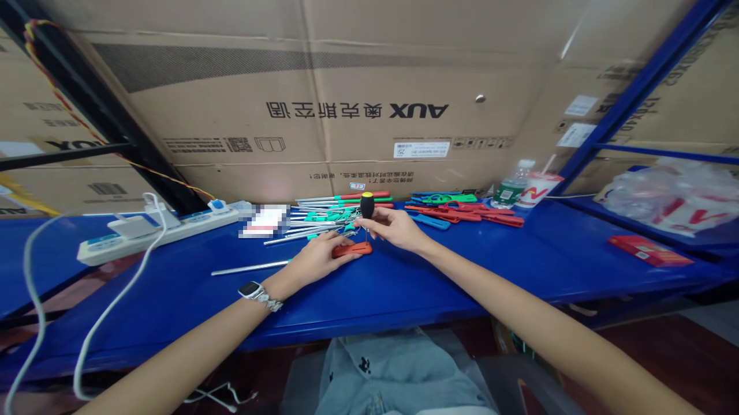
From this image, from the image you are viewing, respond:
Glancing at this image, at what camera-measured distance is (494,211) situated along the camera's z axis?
515 millimetres

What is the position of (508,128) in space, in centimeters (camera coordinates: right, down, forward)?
(33.6, -26.3, 46.8)

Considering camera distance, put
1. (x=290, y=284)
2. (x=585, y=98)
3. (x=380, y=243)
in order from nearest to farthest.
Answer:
1. (x=290, y=284)
2. (x=380, y=243)
3. (x=585, y=98)

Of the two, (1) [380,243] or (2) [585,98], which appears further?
(2) [585,98]

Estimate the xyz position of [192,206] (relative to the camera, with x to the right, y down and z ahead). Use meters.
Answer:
(-0.494, -0.005, 0.499)

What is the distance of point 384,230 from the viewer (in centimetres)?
30.1

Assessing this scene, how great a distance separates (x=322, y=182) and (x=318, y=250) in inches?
11.32

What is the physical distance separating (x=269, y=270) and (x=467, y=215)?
0.479 m

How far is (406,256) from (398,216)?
0.138 meters

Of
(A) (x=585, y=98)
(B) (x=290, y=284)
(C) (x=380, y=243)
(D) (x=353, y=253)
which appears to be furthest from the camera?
(A) (x=585, y=98)

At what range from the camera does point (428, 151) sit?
482mm

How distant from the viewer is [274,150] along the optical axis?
0.433 m

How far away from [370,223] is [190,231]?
1.376ft

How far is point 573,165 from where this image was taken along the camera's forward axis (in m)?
0.585

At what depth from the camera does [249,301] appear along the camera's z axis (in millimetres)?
232

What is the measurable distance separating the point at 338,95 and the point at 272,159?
0.786 feet

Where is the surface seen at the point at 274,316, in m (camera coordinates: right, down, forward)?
(-0.136, 0.194, 0.249)

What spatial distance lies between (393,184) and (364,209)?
26.5cm

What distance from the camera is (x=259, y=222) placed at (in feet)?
1.490

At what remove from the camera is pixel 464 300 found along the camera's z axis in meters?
0.302

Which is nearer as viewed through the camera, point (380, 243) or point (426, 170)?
point (380, 243)

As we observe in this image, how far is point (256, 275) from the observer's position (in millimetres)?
360
